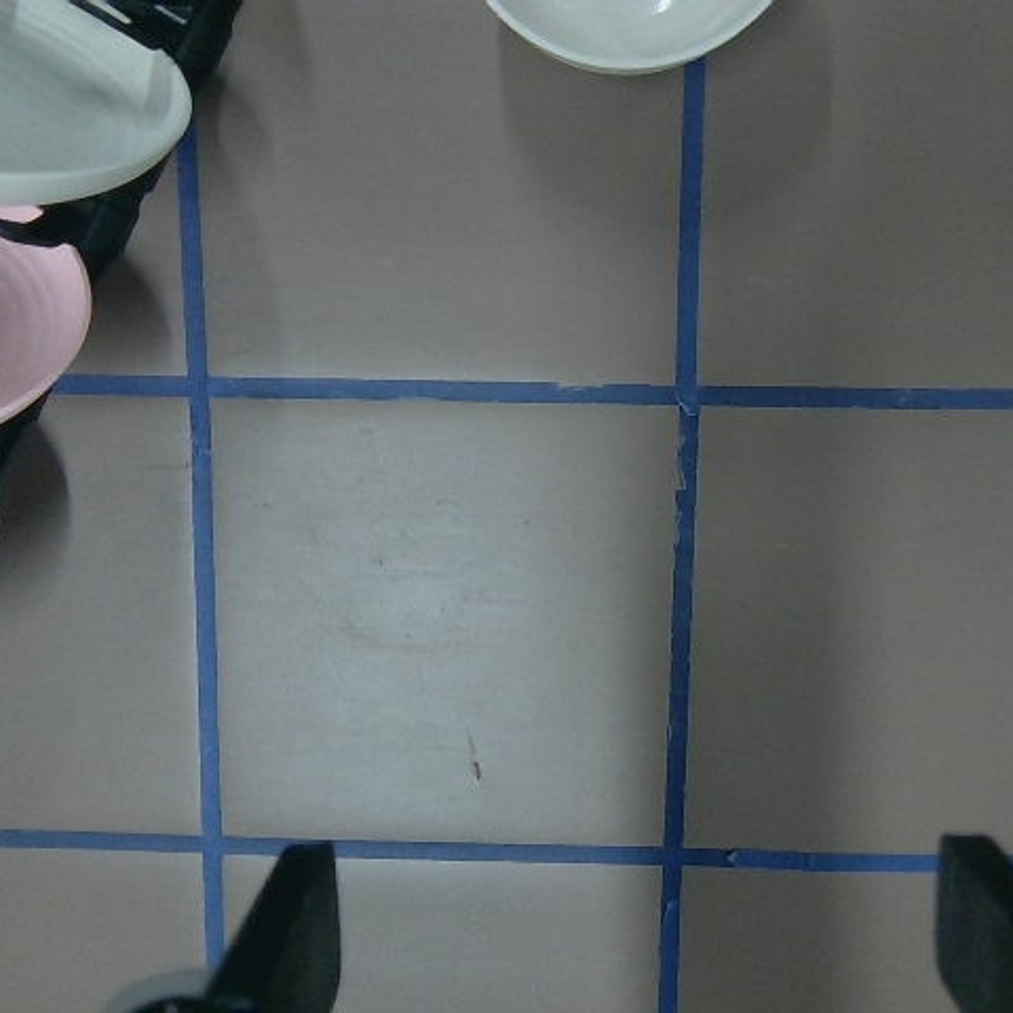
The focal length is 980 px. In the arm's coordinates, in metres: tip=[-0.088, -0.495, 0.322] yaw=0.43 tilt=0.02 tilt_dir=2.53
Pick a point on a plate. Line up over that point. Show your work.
Plate: pixel (7, 100)
Going straight down, the gripper lands at: (590, 560)
Error right in the image ≈ -0.237 m
Error up in the image ≈ 0.205 m
Image right, in the arm's axes = (cos(yaw), sin(yaw)) = (cos(0.43), sin(0.43)) = (0.909, 0.417)
Image up, in the arm's axes = (-sin(yaw), cos(yaw)) = (-0.417, 0.909)
Move = error right × image right + error up × image up = -0.237 × (0.909, 0.417) + 0.205 × (-0.417, 0.909) = (-0.301, 0.088) m
Goal = tip + move = (-0.088, -0.495) + (-0.301, 0.088) = (-0.389, -0.407) m
Length of the move = √((-0.301)² + 0.088²) = 0.314 m
Already lined up (within 0.02 m)? 0.314 ≥ 0.02, so no
